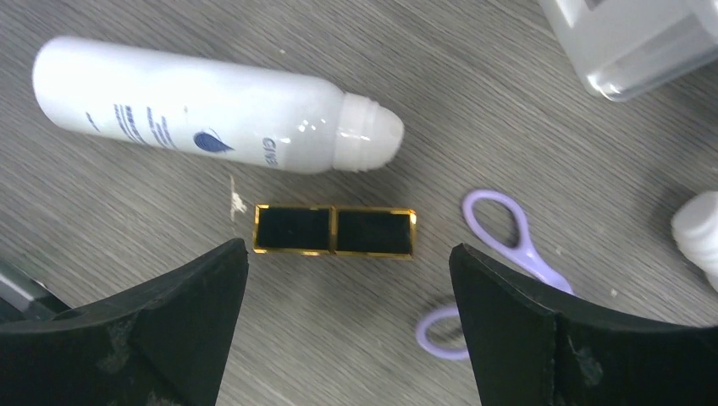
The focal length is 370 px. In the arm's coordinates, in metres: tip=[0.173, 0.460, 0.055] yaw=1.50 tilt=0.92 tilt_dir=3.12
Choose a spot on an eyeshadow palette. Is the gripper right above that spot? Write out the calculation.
Eyeshadow palette: pixel (360, 232)
Where the gripper would land: (350, 248)
Gap right in the image ≈ 0.004 m
Gap up in the image ≈ 0.007 m
Image right, in the arm's axes = (cos(yaw), sin(yaw)) = (cos(1.50), sin(1.50)) = (0.071, 0.997)
Image up, in the arm's axes = (-sin(yaw), cos(yaw)) = (-0.997, 0.071)
Move = gap right × image right + gap up × image up = 0.004 × (0.071, 0.997) + 0.007 × (-0.997, 0.071) = (-0.007, 0.004) m
Goal = tip + move = (0.173, 0.460) + (-0.007, 0.004) = (0.166, 0.464) m
Distance to move = √((-0.007)² + 0.004²) = 0.008 m
Lined up (within 0.02 m)? 0.008 < 0.02, so yes
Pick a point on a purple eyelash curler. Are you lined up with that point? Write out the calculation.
Purple eyelash curler: pixel (521, 254)
Where the gripper would land: (350, 248)
Gap right in the image ≈ 0.082 m
Gap up in the image ≈ -0.003 m
Image right, in the arm's axes = (cos(yaw), sin(yaw)) = (cos(1.50), sin(1.50)) = (0.071, 0.997)
Image up, in the arm's axes = (-sin(yaw), cos(yaw)) = (-0.997, 0.071)
Move = gap right × image right + gap up × image up = 0.082 × (0.071, 0.997) + (-0.003) × (-0.997, 0.071) = (0.009, 0.082) m
Goal = tip + move = (0.173, 0.460) + (0.009, 0.082) = (0.182, 0.542) m
Distance to move = √(0.009² + 0.082²) = 0.082 m
Lined up (within 0.02 m)? 0.082 ≥ 0.02, so no
